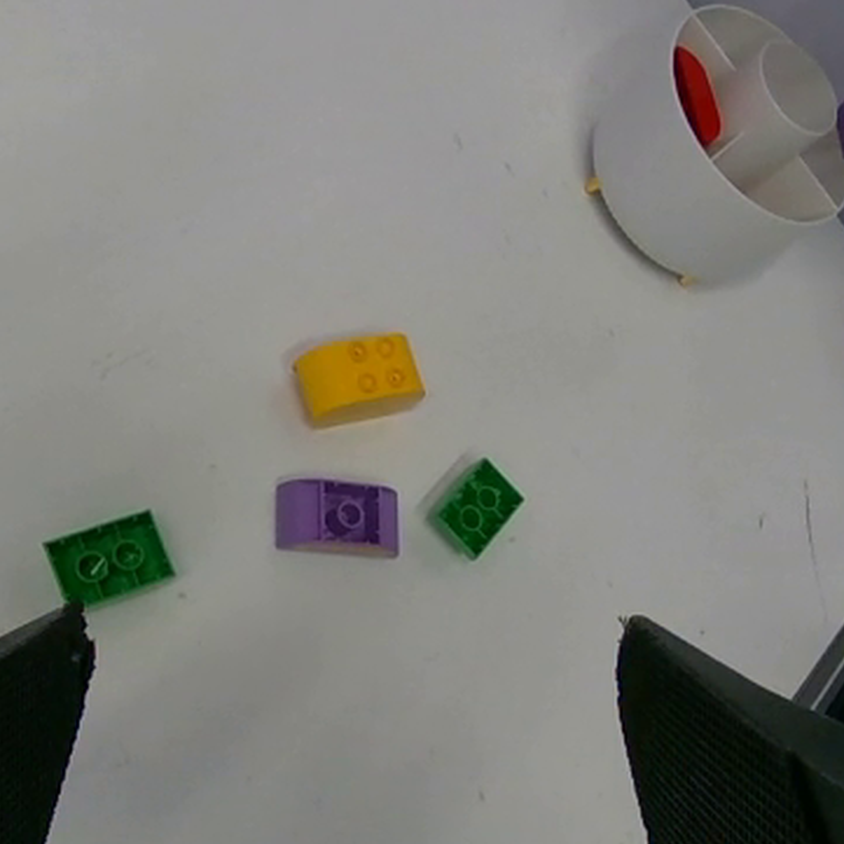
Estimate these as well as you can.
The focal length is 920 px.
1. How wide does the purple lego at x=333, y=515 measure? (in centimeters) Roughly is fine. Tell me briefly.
Something like 4 centimetres.
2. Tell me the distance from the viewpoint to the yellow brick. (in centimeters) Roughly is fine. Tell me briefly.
Looks like 44 centimetres.
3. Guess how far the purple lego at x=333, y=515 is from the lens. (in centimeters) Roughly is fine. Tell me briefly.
Somewhere near 44 centimetres.
